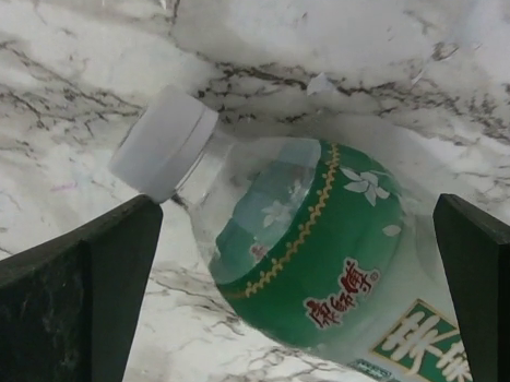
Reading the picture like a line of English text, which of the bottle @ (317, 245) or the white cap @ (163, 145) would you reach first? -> the white cap
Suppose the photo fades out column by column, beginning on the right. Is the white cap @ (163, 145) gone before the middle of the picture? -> no
